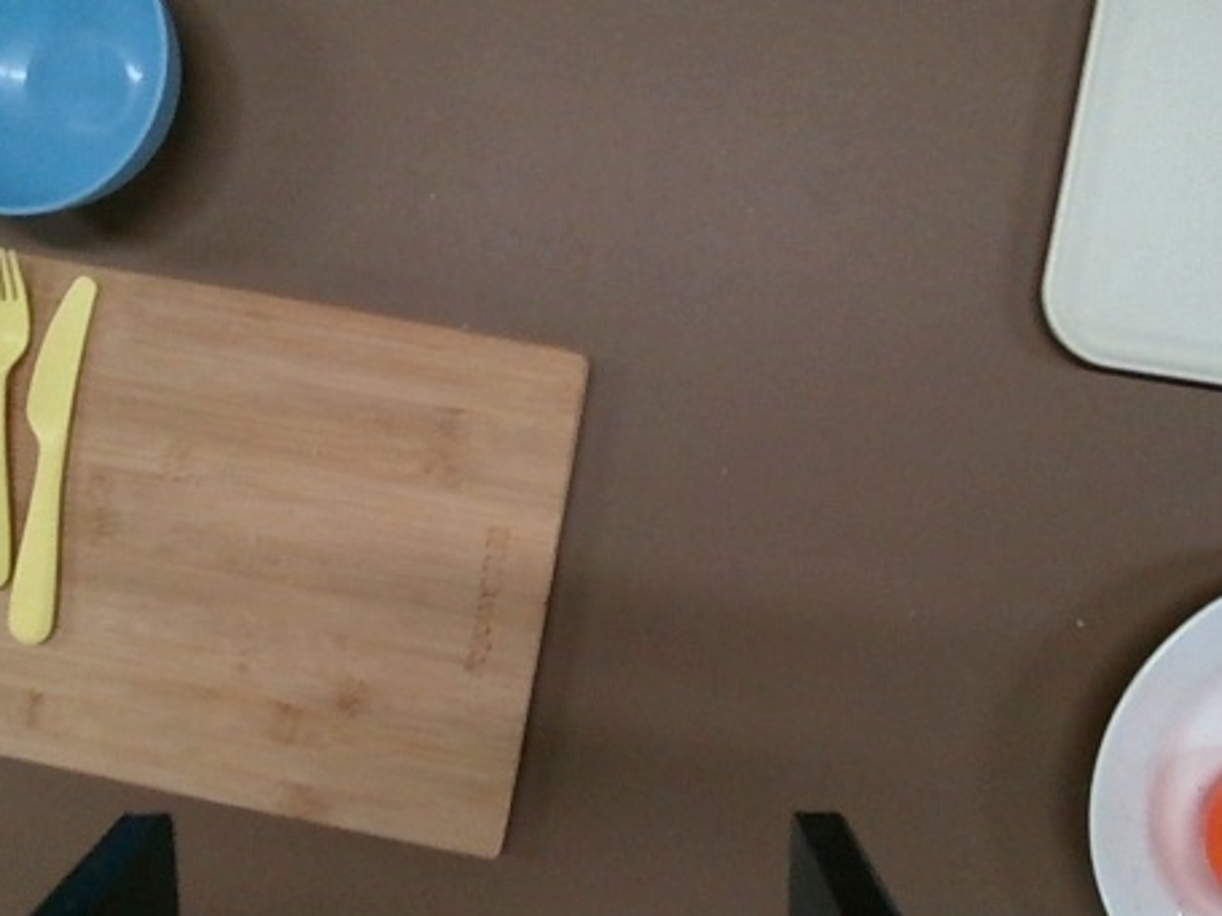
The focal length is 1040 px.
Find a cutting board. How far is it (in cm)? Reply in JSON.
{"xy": [318, 495], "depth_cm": 47.6}
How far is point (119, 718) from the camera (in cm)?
49.1
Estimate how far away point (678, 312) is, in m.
0.472
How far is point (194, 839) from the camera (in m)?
0.503
